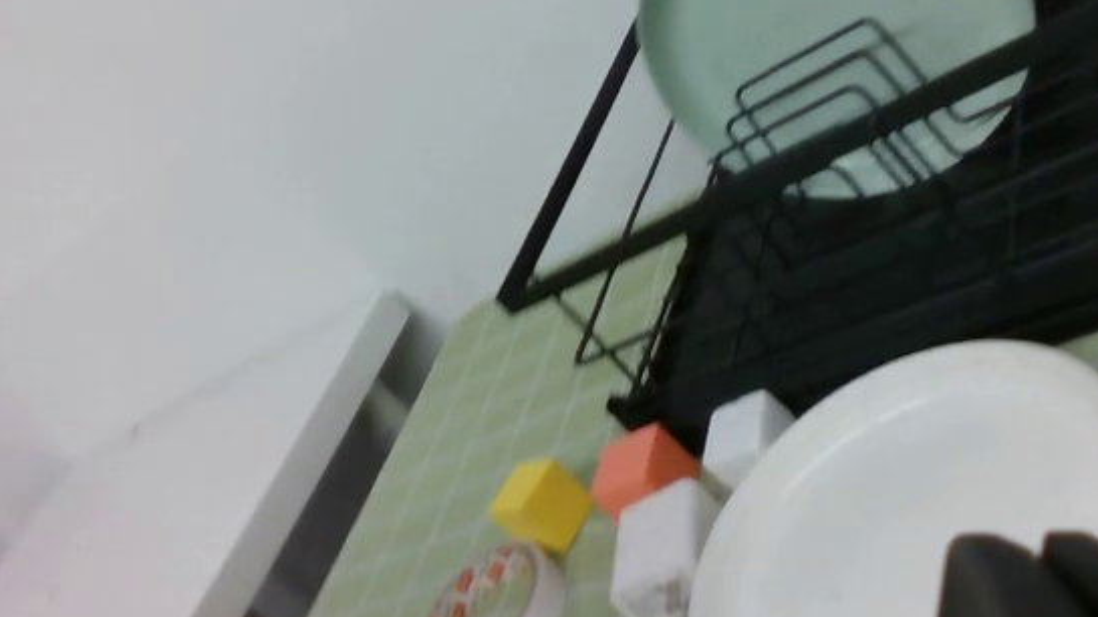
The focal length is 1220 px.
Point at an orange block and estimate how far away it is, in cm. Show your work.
Location: (645, 460)
Edge pixels: (593, 492), (680, 445)
Size in pixels = √((680 - 593)² + (492 - 445)²) = 99 px
Physical size ≈ 4.7 cm
Distance = focal length · physical size / size in pixels = 1220 · 4.7 / 99 = 57.9 cm
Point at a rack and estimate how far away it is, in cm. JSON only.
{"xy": [1042, 232], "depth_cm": 49.0}
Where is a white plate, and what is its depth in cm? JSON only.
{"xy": [994, 438], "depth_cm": 45.3}
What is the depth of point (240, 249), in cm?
109.1
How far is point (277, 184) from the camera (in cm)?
101.5
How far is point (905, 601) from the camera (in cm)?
43.2
